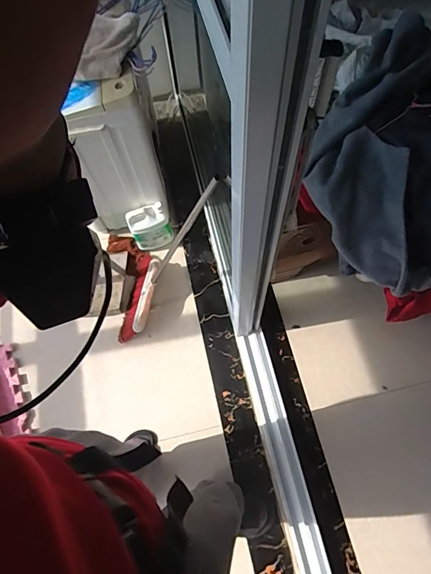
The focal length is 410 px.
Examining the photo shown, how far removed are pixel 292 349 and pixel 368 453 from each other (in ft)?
1.365

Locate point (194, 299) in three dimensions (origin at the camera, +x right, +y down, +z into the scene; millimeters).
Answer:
(-83, 47, 1631)

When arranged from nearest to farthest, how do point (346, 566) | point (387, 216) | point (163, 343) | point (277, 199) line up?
point (277, 199) → point (387, 216) → point (346, 566) → point (163, 343)

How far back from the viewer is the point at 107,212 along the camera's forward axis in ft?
5.046

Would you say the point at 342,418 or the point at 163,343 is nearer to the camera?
the point at 342,418

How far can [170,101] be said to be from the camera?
6.493 ft

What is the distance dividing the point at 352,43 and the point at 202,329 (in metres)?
1.159

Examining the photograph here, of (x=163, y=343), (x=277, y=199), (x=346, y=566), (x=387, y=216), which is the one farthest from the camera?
(x=163, y=343)

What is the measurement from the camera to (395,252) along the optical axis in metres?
1.057

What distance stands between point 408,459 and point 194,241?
111.6 cm

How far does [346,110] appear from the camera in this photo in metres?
1.185

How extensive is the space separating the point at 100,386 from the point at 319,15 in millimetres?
1448

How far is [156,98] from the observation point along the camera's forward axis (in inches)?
76.85

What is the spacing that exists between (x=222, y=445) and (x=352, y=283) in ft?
2.489

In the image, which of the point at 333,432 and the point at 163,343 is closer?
the point at 333,432

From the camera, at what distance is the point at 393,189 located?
1.033 meters

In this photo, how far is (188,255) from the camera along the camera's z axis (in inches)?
66.88

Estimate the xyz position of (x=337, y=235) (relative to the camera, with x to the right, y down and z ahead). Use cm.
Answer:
(34.0, -14.6, 112.6)

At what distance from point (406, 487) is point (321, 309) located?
2.064 feet

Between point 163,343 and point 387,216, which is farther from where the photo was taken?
point 163,343

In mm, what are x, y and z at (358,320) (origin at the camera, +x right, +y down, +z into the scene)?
(538, 125, 1543)

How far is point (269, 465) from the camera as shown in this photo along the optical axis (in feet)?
4.497

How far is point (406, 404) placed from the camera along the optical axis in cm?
144.7
